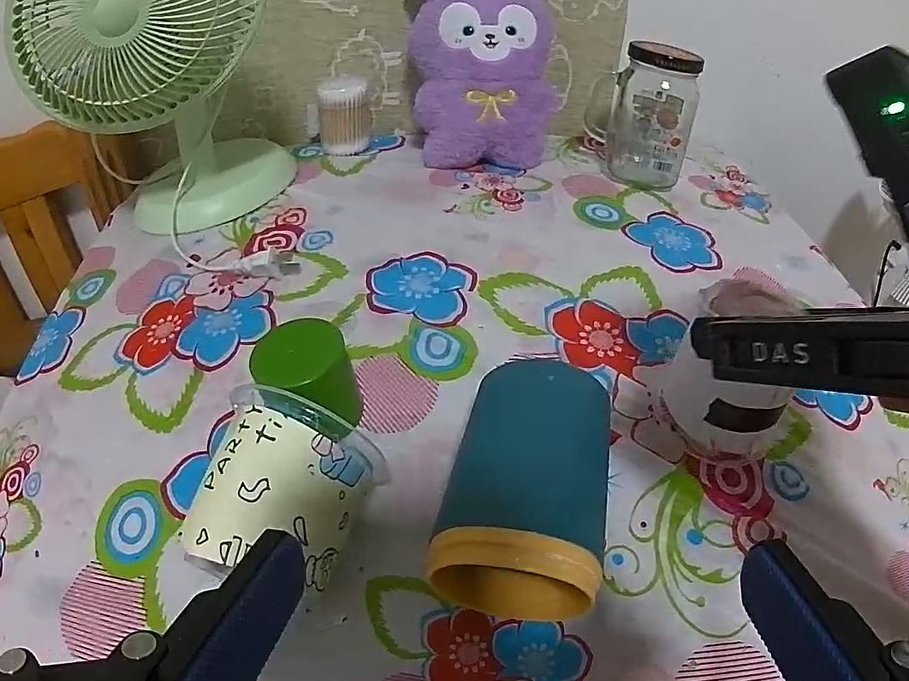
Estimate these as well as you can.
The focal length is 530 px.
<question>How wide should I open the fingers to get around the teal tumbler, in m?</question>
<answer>Somewhere near 0.064 m.</answer>
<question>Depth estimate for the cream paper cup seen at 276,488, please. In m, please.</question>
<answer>About 0.171 m.</answer>
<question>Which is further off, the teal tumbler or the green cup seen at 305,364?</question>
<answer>The green cup, it's more distant.</answer>
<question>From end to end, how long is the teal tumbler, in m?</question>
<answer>Somewhere around 0.114 m.</answer>
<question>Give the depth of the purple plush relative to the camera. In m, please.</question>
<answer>Maybe 0.411 m.</answer>
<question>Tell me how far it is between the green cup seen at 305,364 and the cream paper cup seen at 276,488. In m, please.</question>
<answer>I'd say 0.078 m.</answer>
